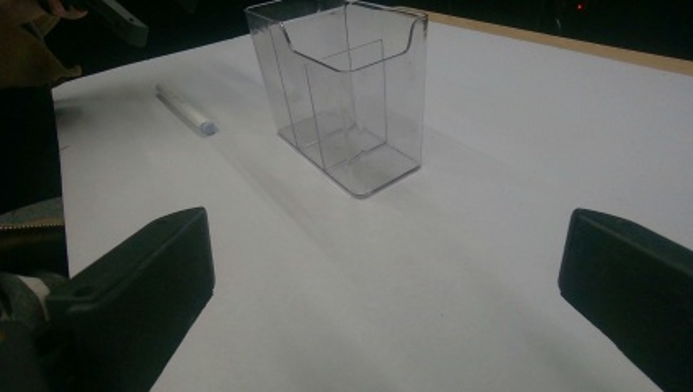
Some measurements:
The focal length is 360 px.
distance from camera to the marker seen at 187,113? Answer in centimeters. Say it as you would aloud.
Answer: thirty-four centimetres
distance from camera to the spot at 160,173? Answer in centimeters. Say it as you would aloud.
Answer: twenty-eight centimetres
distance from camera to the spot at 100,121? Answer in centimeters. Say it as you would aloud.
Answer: thirty-seven centimetres
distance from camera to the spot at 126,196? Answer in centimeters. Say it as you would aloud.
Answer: twenty-six centimetres
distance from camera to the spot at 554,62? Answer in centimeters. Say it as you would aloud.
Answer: thirty-eight centimetres
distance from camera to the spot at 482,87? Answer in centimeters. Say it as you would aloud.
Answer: thirty-five centimetres
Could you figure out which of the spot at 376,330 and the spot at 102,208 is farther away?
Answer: the spot at 102,208
